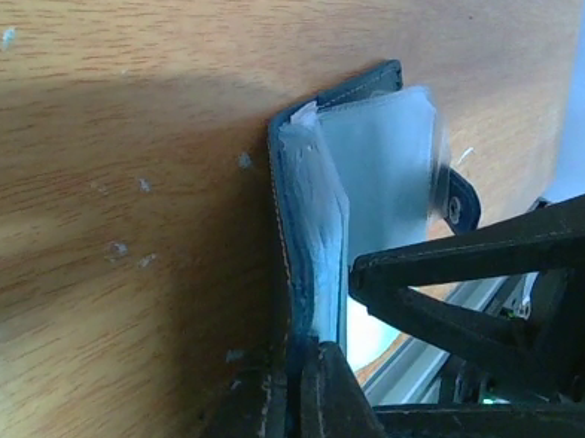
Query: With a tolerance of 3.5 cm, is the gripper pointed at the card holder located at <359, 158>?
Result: Yep.
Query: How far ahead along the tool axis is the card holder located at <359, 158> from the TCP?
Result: Something like 89 mm.
